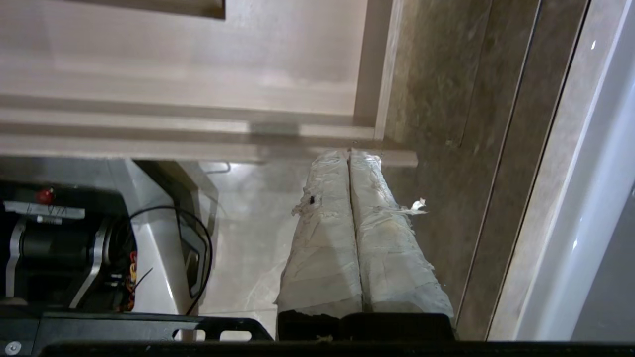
Query: Is pixel (467, 218) in front of pixel (60, 256), as seen from the camera?
Result: yes
Query: Tell me how far into the scene pixel (531, 38) sits, measured from the camera.
Result: 0.363 m
Query: Can you tell if pixel (348, 133) is closer to the camera than pixel (576, 59)?
Result: no
